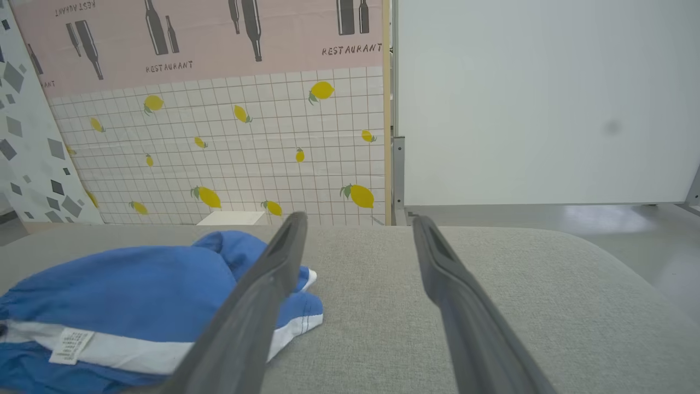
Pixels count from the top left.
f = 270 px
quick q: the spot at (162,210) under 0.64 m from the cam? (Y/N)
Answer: N
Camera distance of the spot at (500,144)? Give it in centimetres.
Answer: 98.5 cm
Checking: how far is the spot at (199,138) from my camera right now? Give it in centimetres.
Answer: 95.7 cm
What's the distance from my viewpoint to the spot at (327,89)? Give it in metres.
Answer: 0.834 m
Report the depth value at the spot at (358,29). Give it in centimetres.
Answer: 75.8 cm
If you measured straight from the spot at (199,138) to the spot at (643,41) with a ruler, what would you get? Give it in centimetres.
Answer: 150.8 cm
